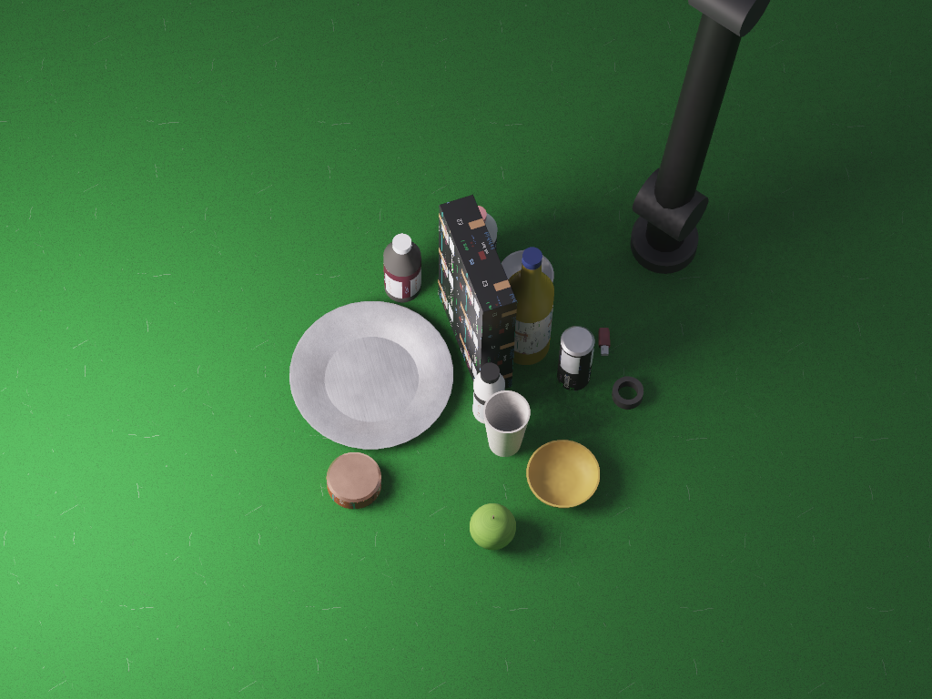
If you measured straight from the spot at <880, 280> to the cup at <506, 421> with a ruler, what would you get? I need it in centimetres. Answer in JSON.

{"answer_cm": 67}

Find the distance between the cup at <506, 421> and the camera. I need it in centimetres. Answer in JSON.

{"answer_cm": 418}

Distance between the plate at <371, 375> and the box at <475, 288> please
I need it in centimetres. Answer in JSON.

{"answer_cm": 34}

Tell me the distance from the viewpoint to the plate at <371, 375>. I need it in centimetres. Answer in JSON.

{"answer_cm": 424}

Is the gap between the camera and the spot at <880, 280> smaller than 200 centimetres? Answer in JSON.

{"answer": false}

How far is the bottle at <402, 268> located from the spot at <475, 312>? I need it in centimetres. Answer in JSON.

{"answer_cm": 23}

How far does the spot at <370, 359> sit from the spot at <884, 162>? I need it in centimetres. Answer in JSON.

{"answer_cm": 92}

